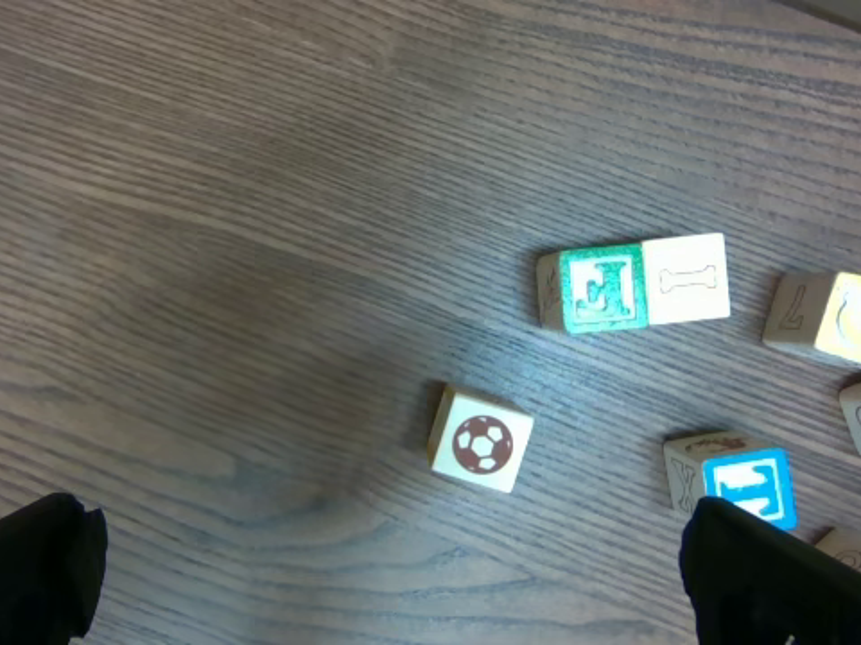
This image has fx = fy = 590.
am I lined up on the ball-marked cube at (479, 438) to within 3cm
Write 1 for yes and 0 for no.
0
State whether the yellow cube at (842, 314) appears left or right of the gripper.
Right, judging by the image.
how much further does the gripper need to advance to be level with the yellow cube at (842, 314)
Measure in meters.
Looks like 0.118m.
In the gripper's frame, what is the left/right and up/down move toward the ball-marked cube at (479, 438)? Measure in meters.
Move the gripper 0.040m right and 0.057m down.
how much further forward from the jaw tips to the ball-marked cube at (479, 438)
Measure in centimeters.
10.1cm or so.
